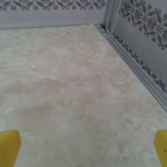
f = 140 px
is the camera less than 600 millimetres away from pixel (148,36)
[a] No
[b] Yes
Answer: b
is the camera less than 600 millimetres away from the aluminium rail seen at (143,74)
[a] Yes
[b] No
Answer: a
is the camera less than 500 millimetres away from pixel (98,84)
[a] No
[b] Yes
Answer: b
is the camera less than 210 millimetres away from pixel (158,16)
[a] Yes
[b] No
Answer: b
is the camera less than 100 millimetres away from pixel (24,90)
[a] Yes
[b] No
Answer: b
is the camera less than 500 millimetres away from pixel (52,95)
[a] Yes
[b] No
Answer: a
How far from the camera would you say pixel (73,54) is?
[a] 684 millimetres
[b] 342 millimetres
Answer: b
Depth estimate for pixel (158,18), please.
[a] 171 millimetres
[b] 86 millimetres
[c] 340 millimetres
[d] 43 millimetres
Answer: c
